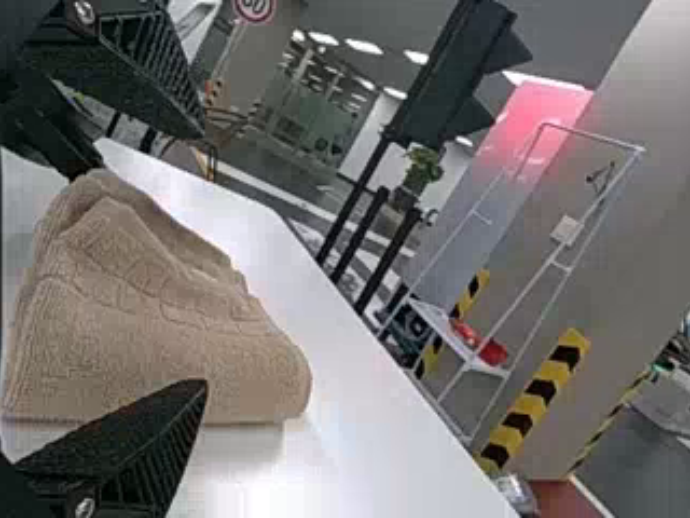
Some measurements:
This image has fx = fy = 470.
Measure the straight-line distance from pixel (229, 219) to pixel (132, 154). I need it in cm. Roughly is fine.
about 21 centimetres
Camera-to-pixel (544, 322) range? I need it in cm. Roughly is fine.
about 208 centimetres
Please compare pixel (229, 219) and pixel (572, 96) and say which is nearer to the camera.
pixel (229, 219)
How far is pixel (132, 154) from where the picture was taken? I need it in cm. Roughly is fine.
about 81 centimetres
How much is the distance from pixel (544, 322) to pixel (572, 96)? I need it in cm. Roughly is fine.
about 128 centimetres
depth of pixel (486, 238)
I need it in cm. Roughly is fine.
about 251 centimetres
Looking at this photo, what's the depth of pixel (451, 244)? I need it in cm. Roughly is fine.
about 265 centimetres
